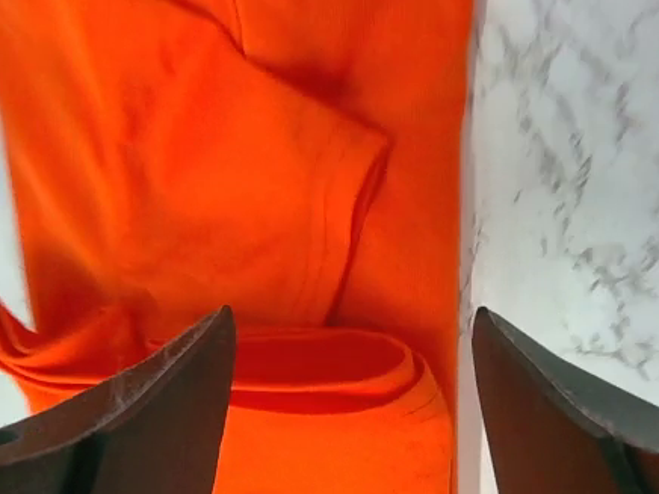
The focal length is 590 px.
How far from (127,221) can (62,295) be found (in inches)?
2.51

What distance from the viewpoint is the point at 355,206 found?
20.2 centimetres

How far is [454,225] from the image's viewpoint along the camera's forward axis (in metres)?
0.198

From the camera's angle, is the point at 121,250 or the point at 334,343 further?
the point at 121,250

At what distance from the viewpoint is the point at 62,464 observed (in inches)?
2.60

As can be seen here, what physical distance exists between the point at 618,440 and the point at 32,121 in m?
0.273

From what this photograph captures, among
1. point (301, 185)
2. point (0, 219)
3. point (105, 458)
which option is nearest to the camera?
point (105, 458)

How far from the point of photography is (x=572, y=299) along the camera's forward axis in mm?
187

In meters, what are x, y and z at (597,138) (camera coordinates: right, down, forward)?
(0.081, -0.033, 0.174)

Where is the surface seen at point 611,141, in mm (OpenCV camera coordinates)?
(85, -32, 172)

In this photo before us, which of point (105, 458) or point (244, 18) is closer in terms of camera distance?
point (105, 458)

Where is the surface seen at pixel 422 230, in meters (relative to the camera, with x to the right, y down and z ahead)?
(0.032, -0.006, 0.200)

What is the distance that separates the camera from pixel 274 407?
209 mm

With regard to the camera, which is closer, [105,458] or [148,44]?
[105,458]

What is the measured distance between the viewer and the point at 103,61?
0.238 meters

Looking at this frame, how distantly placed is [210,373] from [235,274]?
0.373 feet

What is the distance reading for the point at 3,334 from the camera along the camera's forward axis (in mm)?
252

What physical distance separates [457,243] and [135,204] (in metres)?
0.135

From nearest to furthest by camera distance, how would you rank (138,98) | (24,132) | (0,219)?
(138,98)
(24,132)
(0,219)

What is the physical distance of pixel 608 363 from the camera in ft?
0.610

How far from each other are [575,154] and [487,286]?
52 mm

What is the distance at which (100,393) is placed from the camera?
0.313ft
